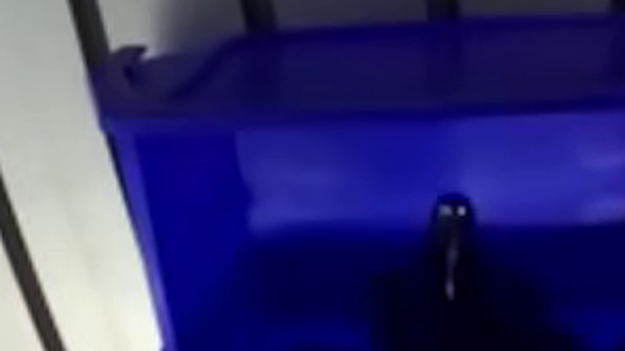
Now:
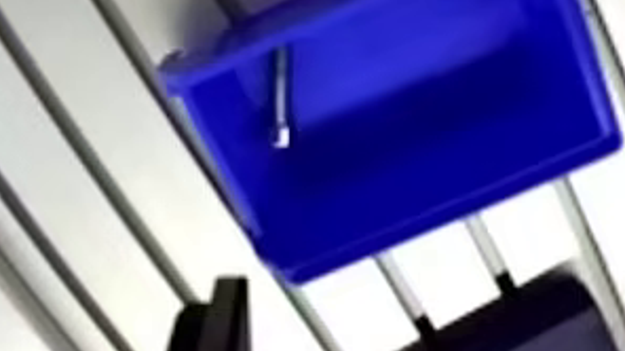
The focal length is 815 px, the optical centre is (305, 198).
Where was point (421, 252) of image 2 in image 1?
out of view
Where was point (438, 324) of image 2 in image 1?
out of view
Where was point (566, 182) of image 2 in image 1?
out of view
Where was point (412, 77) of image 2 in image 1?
[496, 217]
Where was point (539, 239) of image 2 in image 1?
out of view
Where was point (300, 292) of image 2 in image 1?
out of view
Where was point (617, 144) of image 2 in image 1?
out of view
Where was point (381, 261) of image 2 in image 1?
out of view
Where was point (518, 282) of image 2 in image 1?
out of view
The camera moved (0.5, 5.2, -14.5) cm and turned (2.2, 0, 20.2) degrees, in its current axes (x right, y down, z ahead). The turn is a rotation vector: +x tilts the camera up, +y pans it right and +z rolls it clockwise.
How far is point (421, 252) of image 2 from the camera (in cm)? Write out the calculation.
In image 1: out of view, so can't triangulate
Estimated depth ≈ 41.6 cm
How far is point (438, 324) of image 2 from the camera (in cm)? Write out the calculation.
In image 1: out of view, so can't triangulate
Estimated depth ≈ 43.4 cm
